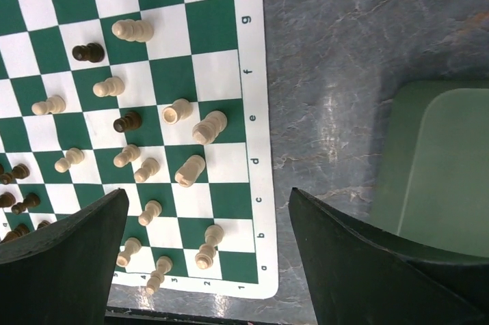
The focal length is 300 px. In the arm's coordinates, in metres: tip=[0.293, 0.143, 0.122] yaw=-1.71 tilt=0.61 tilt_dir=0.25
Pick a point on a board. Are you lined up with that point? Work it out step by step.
Board: at (199, 63)
Spot straight below the gripper: (241, 143)
Offset right in the image ≈ -0.034 m
Offset up in the image ≈ 0.064 m
Image right, in the arm's axes = (cos(yaw), sin(yaw)) = (cos(-1.71), sin(-1.71)) = (-0.139, -0.990)
Image up, in the arm's axes = (-sin(yaw), cos(yaw)) = (0.990, -0.139)
Move = offset right * image right + offset up * image up = -0.034 * (-0.139, -0.990) + 0.064 * (0.990, -0.139) = (0.068, 0.025) m
Goal = tip + move = (0.293, 0.143) + (0.068, 0.025) = (0.361, 0.168) m
Length of the move = sqrt(0.068^2 + 0.025^2) = 0.072 m
Lined up (within 0.02 m)? 0.072 >= 0.02, so no
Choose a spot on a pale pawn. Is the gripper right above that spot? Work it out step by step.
Pale pawn: at (74, 154)
Spot straight below the gripper: (241, 143)
Offset right in the image ≈ -0.159 m
Offset up in the image ≈ -0.018 m
Image right, in the arm's axes = (cos(yaw), sin(yaw)) = (cos(-1.71), sin(-1.71)) = (-0.139, -0.990)
Image up, in the arm's axes = (-sin(yaw), cos(yaw)) = (0.990, -0.139)
Move = offset right * image right + offset up * image up = -0.159 * (-0.139, -0.990) + (-0.018) * (0.990, -0.139) = (0.004, 0.160) m
Goal = tip + move = (0.293, 0.143) + (0.004, 0.160) = (0.297, 0.303) m
Length of the move = sqrt(0.004^2 + 0.160^2) = 0.160 m
Lined up (within 0.02 m)? 0.160 >= 0.02, so no
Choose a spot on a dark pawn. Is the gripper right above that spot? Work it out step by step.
Dark pawn: at (88, 52)
Spot straight below the gripper: (241, 143)
Offset right in the image ≈ -0.120 m
Offset up in the image ≈ 0.074 m
Image right, in the arm's axes = (cos(yaw), sin(yaw)) = (cos(-1.71), sin(-1.71)) = (-0.139, -0.990)
Image up, in the arm's axes = (-sin(yaw), cos(yaw)) = (0.990, -0.139)
Move = offset right * image right + offset up * image up = -0.120 * (-0.139, -0.990) + 0.074 * (0.990, -0.139) = (0.090, 0.109) m
Goal = tip + move = (0.293, 0.143) + (0.090, 0.109) = (0.383, 0.252) m
Length of the move = sqrt(0.090^2 + 0.109^2) = 0.141 m
Lined up (within 0.02 m)? 0.141 >= 0.02, so no
